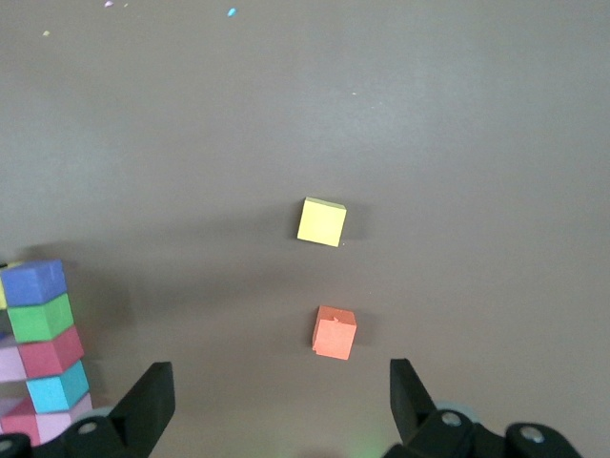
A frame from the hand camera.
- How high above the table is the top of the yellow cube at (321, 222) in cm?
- Its top is 6.0 centimetres up.
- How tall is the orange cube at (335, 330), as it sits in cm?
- It's 5.9 centimetres tall.
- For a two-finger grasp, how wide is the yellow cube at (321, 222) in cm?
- I'd put it at 6.2 centimetres.
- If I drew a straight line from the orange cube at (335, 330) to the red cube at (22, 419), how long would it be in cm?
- Straight line: 55.7 centimetres.
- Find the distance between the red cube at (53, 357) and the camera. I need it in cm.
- Looks like 59.9 centimetres.
